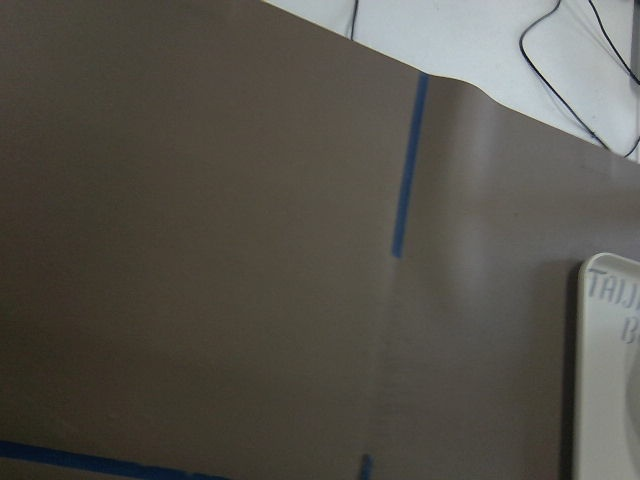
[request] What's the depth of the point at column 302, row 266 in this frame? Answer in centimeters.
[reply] 39.3 cm
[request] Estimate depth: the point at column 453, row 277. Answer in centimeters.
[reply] 43.0 cm
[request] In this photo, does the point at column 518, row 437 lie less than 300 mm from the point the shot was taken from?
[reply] Nope
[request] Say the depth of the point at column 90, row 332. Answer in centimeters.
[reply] 33.9 cm
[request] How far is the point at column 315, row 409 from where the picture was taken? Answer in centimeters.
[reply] 37.2 cm
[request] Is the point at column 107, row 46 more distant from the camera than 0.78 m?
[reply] Nope
